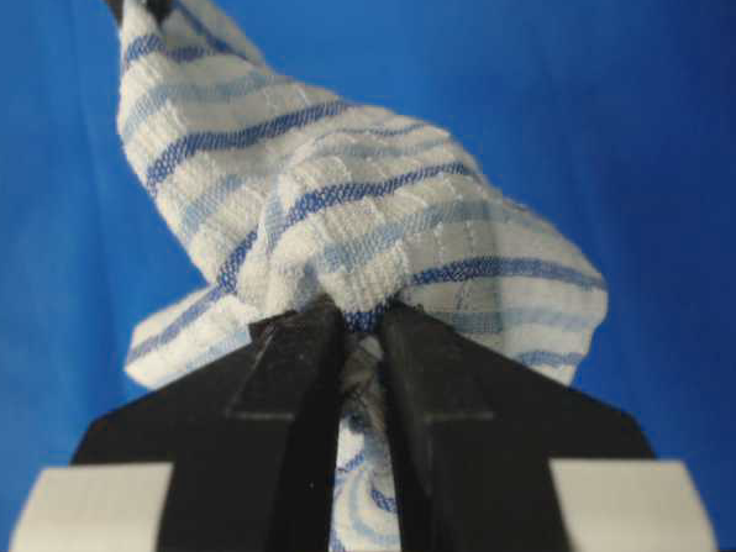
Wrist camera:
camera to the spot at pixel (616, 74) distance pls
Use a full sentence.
The range from the camera to the spot at pixel (616, 74) is 48.4 centimeters.

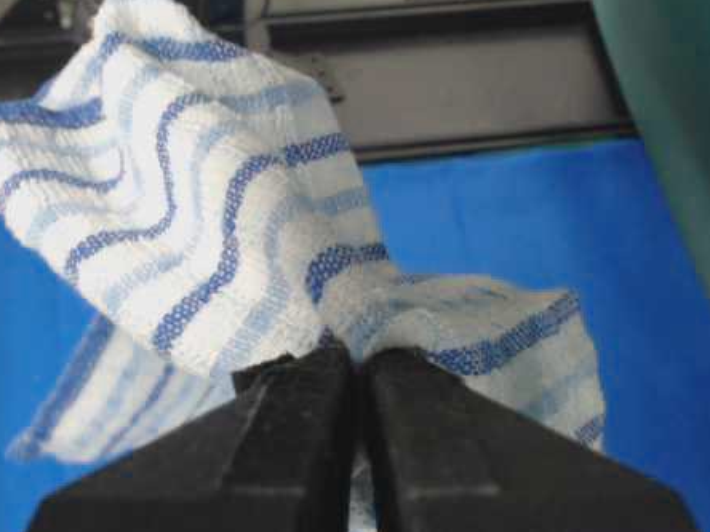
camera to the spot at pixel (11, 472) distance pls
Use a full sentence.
The range from the camera to the spot at pixel (11, 472) is 58.8 centimeters.

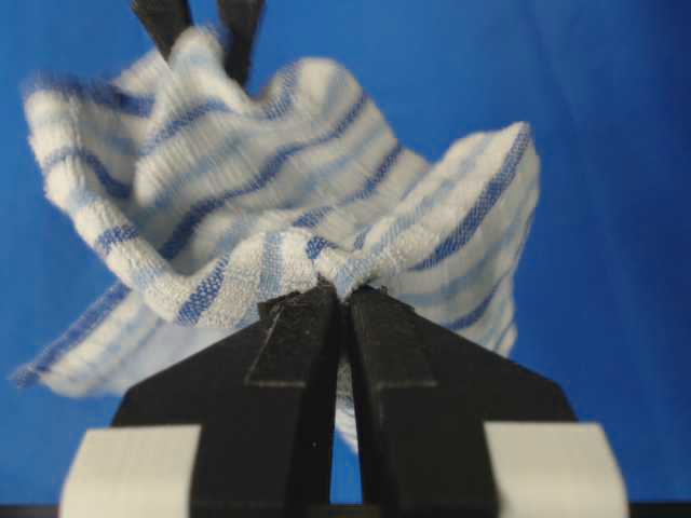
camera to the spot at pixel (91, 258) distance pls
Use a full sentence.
The range from the camera to the spot at pixel (91, 258) is 43.3 centimeters.

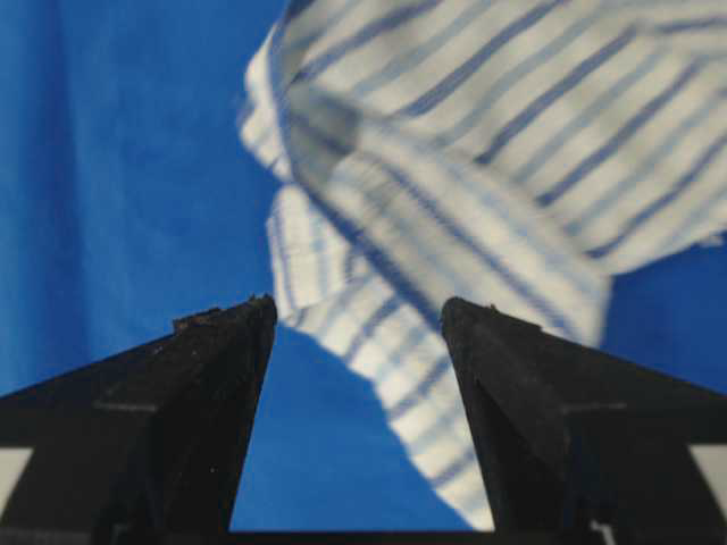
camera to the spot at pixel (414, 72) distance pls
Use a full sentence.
The range from the camera to the spot at pixel (414, 72) is 26.8 centimeters.

